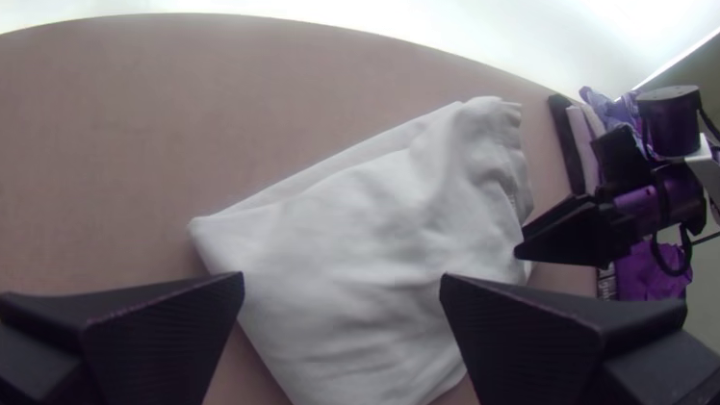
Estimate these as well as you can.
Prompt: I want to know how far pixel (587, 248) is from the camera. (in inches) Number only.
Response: 8.6

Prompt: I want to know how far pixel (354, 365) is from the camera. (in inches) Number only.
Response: 7.3

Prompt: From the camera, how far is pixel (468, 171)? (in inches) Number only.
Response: 10.1

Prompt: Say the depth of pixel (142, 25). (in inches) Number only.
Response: 9.5

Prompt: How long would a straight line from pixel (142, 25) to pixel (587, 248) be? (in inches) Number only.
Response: 17.7

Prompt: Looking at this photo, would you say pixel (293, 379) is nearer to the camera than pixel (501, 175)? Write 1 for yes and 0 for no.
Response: 1

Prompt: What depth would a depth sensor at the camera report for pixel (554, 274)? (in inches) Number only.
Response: 14.2

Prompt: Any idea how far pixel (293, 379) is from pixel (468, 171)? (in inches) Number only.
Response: 7.8

